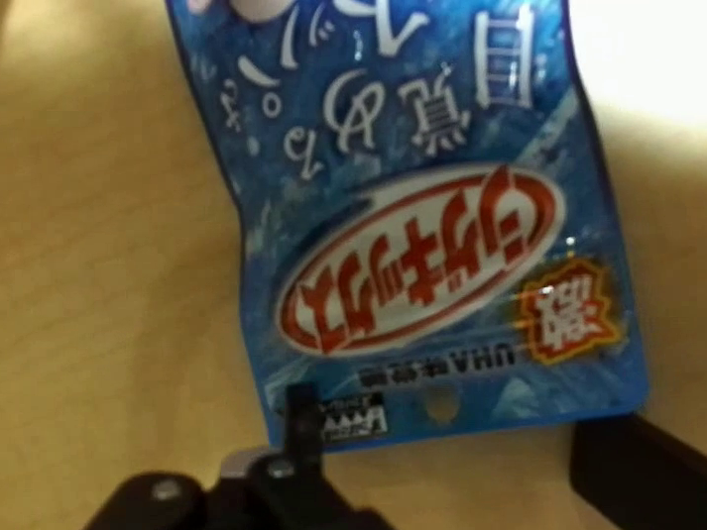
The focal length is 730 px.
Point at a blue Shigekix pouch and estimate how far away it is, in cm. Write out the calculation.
Pixel: (437, 295)
Endpoints: (243, 241), (602, 159)
Size in the image = sqrt((602 - 243)^2 + (241 - 159)^2) = 368 px
True size: about 7.8 cm
Depth = focal length * true size / size in the image = 730 * 7.8 / 368 = 15.5 cm
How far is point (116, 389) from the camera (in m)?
0.192
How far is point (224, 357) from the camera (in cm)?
18.2
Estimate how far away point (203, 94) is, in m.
0.164
